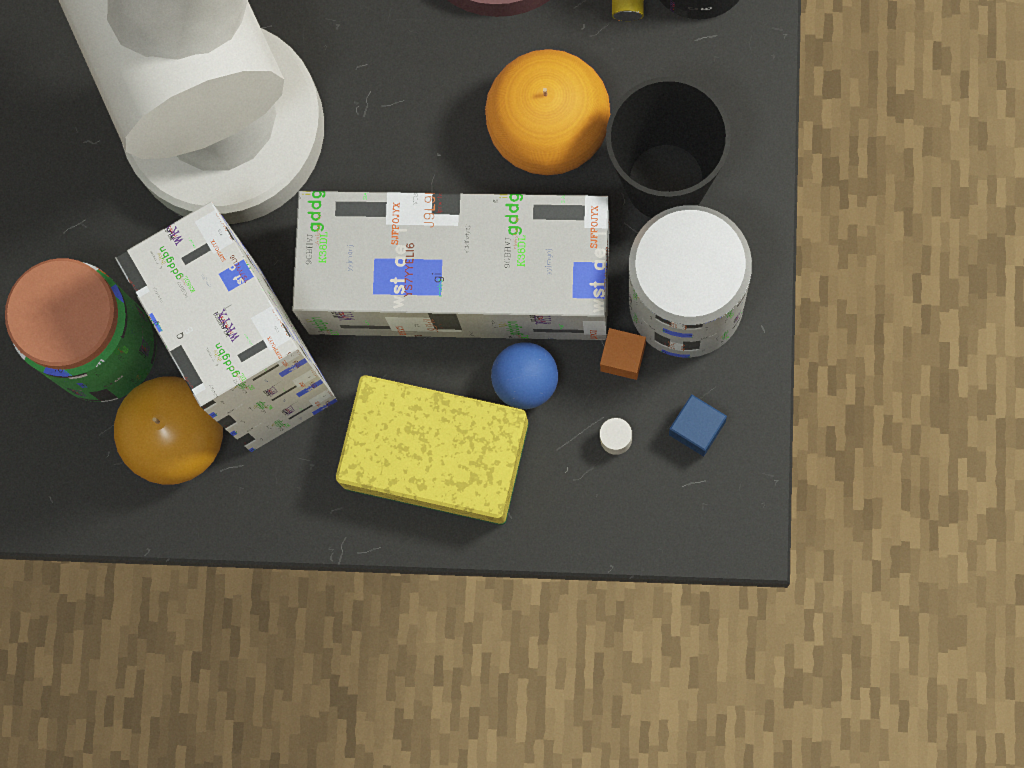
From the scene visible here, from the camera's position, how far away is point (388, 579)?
2242 mm

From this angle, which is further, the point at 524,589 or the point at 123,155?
the point at 524,589

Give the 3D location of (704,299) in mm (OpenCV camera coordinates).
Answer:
(115, -51, 1316)

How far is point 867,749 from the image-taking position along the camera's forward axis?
218.4 cm

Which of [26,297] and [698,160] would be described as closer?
[26,297]

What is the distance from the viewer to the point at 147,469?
137.7 cm

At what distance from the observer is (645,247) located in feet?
4.34

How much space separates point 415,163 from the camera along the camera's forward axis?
1.46 metres

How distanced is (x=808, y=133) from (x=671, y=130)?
911mm

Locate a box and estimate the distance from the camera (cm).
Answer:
(225,328), 126.5 cm

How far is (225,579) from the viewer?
225.1 cm

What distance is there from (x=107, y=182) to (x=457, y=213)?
0.837 ft

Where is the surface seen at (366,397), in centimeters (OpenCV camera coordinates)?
(-9.2, 0.9, 138.8)

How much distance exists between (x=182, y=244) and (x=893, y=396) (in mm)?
1137

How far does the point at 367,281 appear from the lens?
1.37 meters

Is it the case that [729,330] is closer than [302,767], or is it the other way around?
[729,330]

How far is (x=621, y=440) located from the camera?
1.39 m

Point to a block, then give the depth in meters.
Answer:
(623, 354), 1.400 meters

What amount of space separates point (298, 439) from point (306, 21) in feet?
0.93
